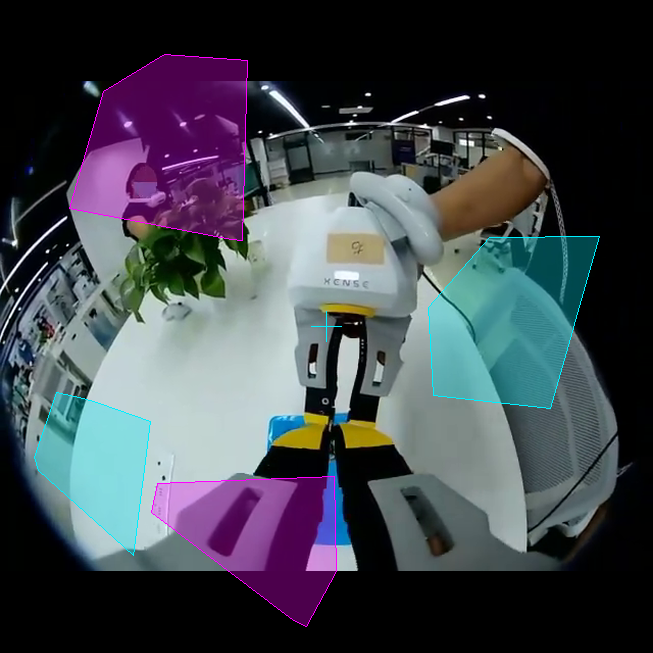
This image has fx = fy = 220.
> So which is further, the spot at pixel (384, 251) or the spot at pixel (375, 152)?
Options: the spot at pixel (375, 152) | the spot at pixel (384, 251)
the spot at pixel (375, 152)
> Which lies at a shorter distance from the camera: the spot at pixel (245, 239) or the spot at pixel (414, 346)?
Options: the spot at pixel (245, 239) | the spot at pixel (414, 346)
the spot at pixel (414, 346)
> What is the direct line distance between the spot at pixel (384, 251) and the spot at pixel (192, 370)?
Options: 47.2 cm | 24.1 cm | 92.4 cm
47.2 cm
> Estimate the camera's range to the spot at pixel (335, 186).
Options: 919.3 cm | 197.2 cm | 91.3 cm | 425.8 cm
425.8 cm
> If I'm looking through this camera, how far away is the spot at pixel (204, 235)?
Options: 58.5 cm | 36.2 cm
36.2 cm
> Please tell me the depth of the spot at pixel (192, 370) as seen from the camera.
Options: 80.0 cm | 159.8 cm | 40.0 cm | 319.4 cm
40.0 cm
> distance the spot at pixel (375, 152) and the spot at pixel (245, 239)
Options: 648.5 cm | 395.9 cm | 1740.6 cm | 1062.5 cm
648.5 cm
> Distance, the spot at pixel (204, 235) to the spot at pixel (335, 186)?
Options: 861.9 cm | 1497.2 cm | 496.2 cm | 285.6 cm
496.2 cm
